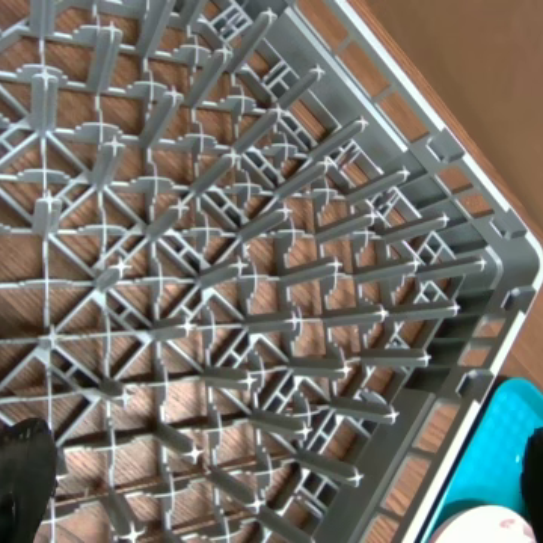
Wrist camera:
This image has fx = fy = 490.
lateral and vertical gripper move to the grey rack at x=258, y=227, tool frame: 2.6 centimeters left / 6.8 centimeters down
